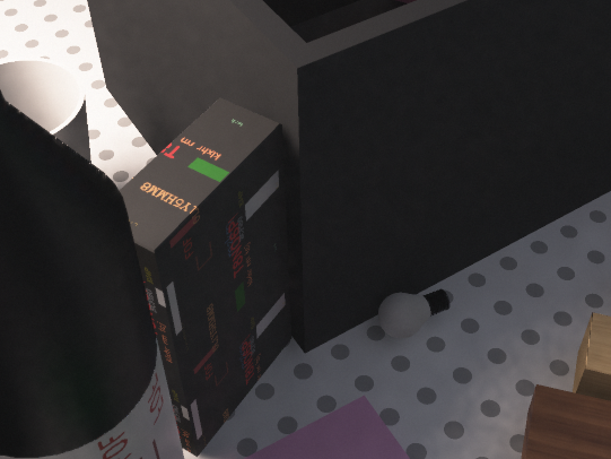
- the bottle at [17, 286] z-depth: 11.5 in.
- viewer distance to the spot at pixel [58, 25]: 31.3 in.
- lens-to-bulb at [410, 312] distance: 21.8 in.
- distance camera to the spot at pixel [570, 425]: 19.6 in.
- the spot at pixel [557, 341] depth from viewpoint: 22.4 in.
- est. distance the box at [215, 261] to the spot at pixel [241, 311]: 2.3 in.
